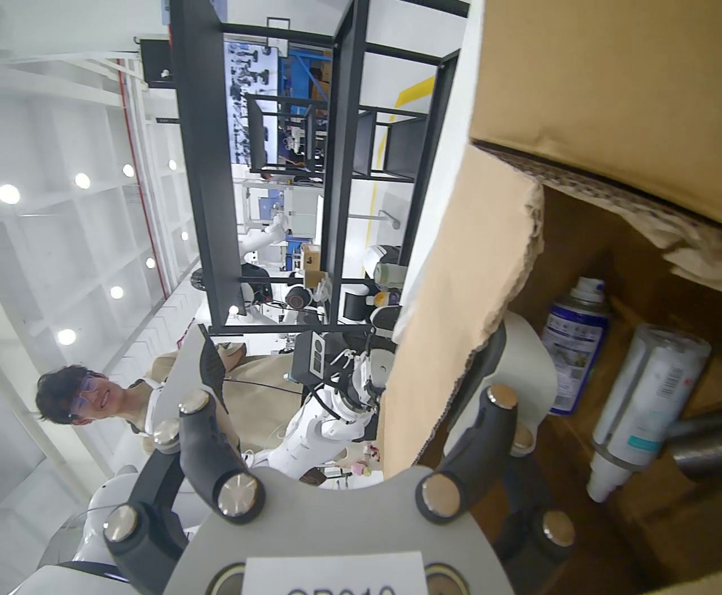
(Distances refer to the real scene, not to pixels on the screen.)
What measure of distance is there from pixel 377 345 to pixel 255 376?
0.674 metres

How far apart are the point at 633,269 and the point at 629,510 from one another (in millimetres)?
187

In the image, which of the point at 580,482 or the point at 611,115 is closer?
the point at 611,115

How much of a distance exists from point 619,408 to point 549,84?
0.685 feet

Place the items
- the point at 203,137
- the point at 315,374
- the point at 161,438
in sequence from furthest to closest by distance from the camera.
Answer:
the point at 203,137 → the point at 315,374 → the point at 161,438

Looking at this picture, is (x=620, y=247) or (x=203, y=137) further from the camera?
(x=203, y=137)

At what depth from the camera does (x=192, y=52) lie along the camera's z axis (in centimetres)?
48.6

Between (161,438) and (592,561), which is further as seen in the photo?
(592,561)

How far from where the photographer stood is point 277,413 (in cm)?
84.1

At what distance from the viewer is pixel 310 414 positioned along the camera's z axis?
1.605 feet

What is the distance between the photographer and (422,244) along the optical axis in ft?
1.887

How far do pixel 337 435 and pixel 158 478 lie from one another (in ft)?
1.389

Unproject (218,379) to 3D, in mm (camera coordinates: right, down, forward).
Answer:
(-50, 31, 100)

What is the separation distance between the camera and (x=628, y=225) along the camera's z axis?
0.190 m

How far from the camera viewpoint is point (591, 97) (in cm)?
8.4

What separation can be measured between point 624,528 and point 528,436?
0.819 ft

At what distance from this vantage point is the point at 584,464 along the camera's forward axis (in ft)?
0.746

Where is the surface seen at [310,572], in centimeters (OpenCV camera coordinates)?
(-0.8, 5.3, 5.0)

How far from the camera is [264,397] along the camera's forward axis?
0.862 m

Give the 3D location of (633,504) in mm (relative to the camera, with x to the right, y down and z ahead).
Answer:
(216, 160, 186)

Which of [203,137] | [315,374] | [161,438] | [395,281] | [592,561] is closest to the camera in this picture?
[161,438]

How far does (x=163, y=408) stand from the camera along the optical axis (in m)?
0.084

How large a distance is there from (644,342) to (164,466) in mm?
253
